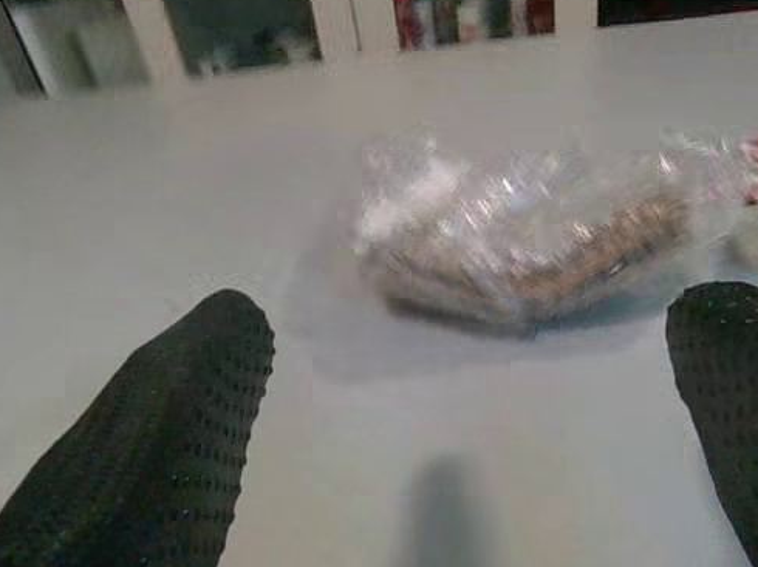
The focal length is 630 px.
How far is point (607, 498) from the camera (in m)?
0.150
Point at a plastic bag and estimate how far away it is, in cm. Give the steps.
Position in the image: (515, 241)
Endpoints: (357, 225), (725, 234)
Size in the image = √((725 − 357)² + (234 − 225)²) = 368 px
Physical size ≈ 11.6 cm
Distance = focal length × physical size / size in the image = 630 × 11.6 / 368 = 19.9 cm
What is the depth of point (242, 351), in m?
0.087
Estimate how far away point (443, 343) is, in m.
0.209
